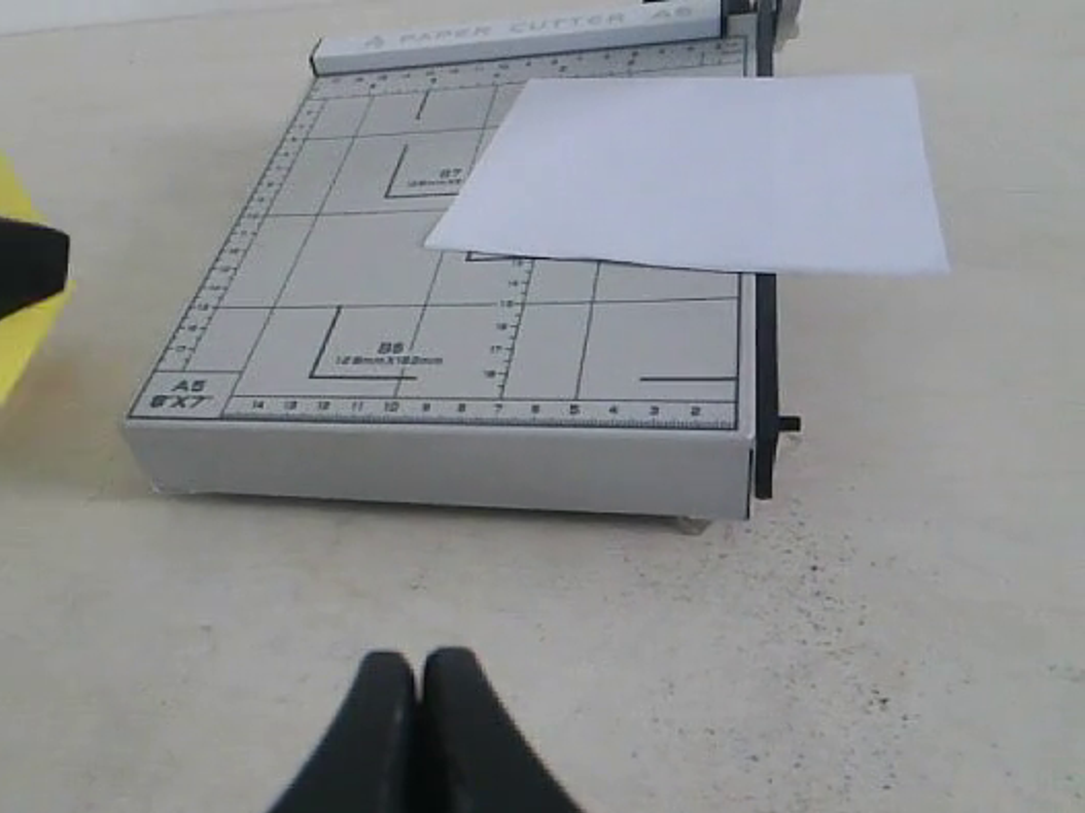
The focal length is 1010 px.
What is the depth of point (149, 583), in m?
0.304
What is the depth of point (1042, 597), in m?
0.240
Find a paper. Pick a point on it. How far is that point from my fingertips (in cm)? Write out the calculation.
Where the fingertips would meet: pixel (417, 718), depth ≈ 12.0 cm
Paper: pixel (777, 175), depth ≈ 31.4 cm
Forward = object depth − fingertip depth = 31.4 − 12.0 = 19.4 cm
Right of the fingertips ≈ 11.0 cm
Down from the fingertips ≈ -11.6 cm
Distance = √(forward² + right² + down²) = √(19.4² + 11.0² + (-11.6)²) = 25.1 cm
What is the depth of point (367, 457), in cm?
28.3
